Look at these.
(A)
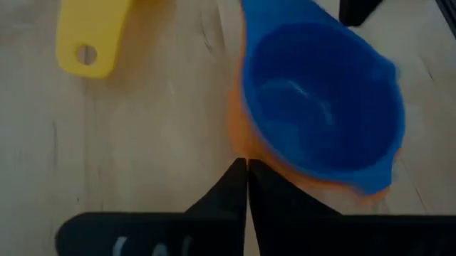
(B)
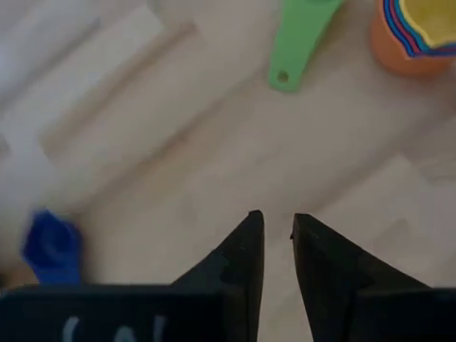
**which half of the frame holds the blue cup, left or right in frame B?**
left

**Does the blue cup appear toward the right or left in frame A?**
right

